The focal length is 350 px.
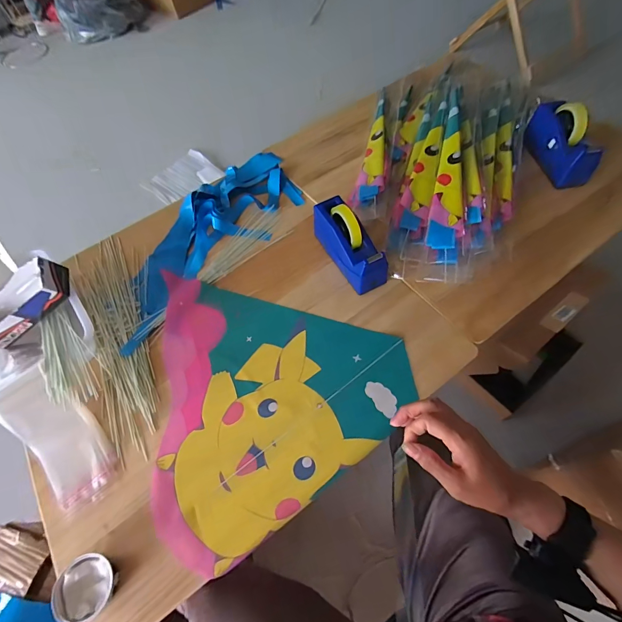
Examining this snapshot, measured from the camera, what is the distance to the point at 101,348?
28.49 inches

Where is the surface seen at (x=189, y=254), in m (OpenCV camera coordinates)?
(-0.293, -0.137, 0.845)

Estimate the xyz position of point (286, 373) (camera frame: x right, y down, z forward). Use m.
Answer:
(-0.048, 0.120, 0.678)

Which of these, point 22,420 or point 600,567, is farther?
point 22,420

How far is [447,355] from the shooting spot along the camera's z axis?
0.673m

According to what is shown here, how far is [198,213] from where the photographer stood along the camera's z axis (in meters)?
0.890

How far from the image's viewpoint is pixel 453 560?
530 millimetres

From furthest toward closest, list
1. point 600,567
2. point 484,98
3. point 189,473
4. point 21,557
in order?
point 484,98, point 21,557, point 189,473, point 600,567

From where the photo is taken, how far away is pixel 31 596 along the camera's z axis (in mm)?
677

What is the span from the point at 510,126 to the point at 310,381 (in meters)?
0.836

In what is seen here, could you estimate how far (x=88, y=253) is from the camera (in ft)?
2.896

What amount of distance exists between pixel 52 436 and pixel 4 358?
10.13 inches

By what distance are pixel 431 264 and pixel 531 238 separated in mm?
236

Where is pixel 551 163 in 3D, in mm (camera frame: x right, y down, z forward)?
(599, -368, 895)

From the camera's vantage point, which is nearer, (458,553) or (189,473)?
(458,553)

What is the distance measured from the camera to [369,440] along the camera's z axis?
608 millimetres

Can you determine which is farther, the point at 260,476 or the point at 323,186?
the point at 323,186

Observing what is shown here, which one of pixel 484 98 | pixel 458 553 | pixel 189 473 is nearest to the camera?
pixel 458 553

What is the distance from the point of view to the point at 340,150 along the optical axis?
3.264ft

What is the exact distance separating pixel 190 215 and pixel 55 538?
70.0 cm

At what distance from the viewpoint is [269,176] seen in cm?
95.4

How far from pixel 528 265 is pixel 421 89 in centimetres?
69.1

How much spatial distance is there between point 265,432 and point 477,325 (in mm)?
455
